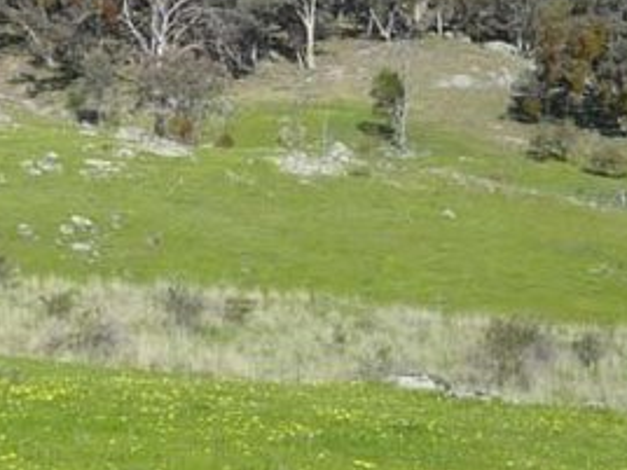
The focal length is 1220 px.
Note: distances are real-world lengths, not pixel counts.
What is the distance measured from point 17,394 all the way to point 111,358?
43.4 ft

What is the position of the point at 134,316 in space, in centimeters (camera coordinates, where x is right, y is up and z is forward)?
(-674, -308, 4564)

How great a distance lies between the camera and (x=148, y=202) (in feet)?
212

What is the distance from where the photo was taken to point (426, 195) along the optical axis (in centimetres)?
7306

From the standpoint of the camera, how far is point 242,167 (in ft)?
242

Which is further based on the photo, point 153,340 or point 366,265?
point 366,265

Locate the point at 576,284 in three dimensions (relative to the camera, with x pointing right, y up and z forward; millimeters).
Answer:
(12621, -2347, 59717)

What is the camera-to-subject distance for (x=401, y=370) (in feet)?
128

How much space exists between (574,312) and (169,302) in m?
18.6

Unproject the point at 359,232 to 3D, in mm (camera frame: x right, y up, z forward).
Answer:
(2367, 132, 64598)

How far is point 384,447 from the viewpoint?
22249mm

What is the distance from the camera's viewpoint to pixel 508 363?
42.4 m

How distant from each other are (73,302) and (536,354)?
17801 mm

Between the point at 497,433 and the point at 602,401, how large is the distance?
14.8 meters

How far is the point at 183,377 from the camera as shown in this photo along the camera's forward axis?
32924 millimetres

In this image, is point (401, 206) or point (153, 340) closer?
point (153, 340)

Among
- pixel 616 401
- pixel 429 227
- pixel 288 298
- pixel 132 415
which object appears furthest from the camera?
pixel 429 227

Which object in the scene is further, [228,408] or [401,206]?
[401,206]

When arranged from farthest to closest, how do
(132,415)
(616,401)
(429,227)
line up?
1. (429,227)
2. (616,401)
3. (132,415)

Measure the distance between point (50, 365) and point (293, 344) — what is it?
12.4 metres

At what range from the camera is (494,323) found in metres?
47.3

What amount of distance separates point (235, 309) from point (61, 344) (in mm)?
10371

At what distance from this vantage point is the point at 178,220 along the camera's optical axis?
205 feet
